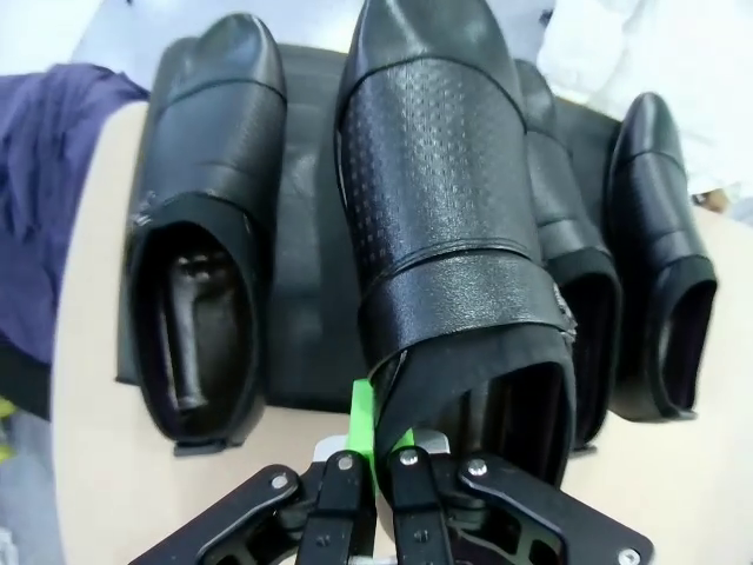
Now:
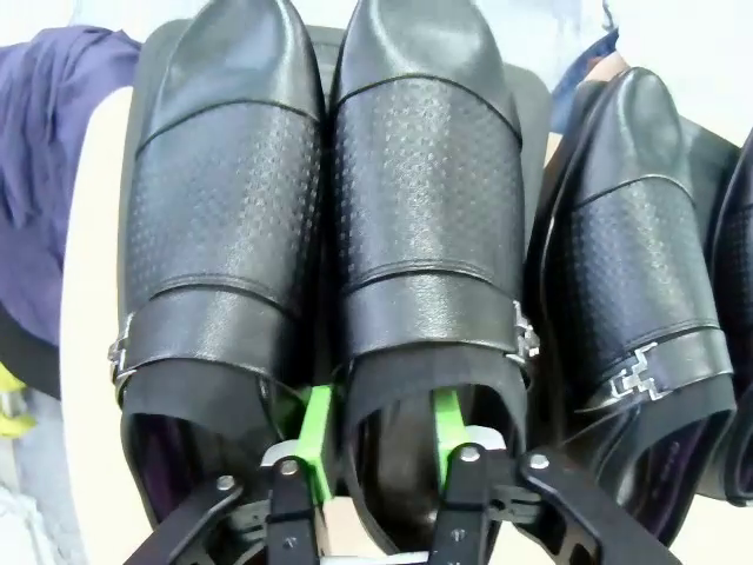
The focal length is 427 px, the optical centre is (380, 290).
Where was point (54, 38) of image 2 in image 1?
[66, 71]
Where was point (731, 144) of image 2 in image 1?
[614, 120]
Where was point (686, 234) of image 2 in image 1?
[553, 162]
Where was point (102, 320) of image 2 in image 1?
[101, 282]
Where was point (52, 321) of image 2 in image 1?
[41, 339]
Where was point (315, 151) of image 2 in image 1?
[275, 108]
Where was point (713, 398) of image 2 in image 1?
[584, 263]
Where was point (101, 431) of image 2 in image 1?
[88, 381]
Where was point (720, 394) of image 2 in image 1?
[592, 261]
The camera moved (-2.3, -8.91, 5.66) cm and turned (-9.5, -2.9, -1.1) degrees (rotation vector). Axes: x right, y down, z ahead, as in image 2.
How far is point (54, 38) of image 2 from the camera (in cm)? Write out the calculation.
In image 1: (66, 71)
Lens distortion: too large to triangulate
Depth: about 36.8 cm
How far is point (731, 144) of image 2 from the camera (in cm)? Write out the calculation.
In image 1: (614, 120)
Lens distortion: too large to triangulate
Depth: about 21.0 cm
